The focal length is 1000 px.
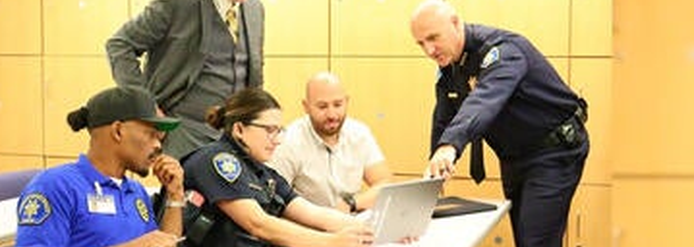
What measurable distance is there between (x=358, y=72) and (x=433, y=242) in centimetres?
170

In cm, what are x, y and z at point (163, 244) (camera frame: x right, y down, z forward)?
(-36, 24, 197)

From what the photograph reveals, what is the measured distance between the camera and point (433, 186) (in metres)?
2.55

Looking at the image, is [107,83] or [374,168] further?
[107,83]

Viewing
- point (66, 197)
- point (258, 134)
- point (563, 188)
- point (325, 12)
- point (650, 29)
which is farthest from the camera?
point (325, 12)

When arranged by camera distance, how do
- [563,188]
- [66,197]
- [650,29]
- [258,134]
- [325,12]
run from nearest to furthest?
1. [650,29]
2. [66,197]
3. [258,134]
4. [563,188]
5. [325,12]

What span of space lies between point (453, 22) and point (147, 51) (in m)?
0.97

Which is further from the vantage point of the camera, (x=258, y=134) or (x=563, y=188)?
(x=563, y=188)

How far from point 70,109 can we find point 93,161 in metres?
2.36

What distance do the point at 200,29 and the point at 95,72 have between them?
4.71 feet

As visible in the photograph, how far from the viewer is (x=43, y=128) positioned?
4.49 meters

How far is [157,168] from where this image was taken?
2.35 m

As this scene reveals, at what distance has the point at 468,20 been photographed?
13.1ft

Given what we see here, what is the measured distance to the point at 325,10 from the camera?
163 inches

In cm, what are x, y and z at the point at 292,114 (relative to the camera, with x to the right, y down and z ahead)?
(-23, -4, 416)

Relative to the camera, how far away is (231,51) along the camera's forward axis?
10.4ft

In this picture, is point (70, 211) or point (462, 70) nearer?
point (70, 211)

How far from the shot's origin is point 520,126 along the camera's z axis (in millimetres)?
3069

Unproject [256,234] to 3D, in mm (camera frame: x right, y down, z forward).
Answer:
(-217, 265, 2378)

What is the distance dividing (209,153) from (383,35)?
179 cm

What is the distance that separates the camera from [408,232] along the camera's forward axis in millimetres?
2504

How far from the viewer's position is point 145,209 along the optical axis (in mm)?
2260

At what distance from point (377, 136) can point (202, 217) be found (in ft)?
5.84
